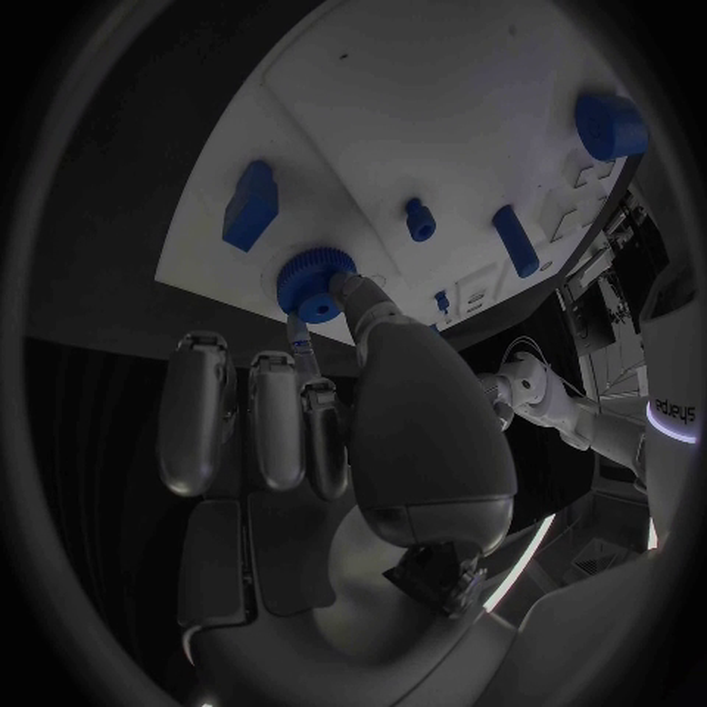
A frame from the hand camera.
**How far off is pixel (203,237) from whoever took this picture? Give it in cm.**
It's about 8.3 cm away.

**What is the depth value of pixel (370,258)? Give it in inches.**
5.4 in, roughly.

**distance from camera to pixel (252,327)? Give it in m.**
Pixel (252,327) sits about 0.182 m away.

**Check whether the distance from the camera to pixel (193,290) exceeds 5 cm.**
Yes.

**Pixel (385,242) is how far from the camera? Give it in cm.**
I'd say 10.8 cm.

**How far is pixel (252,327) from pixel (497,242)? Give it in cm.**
My estimate is 24.6 cm.

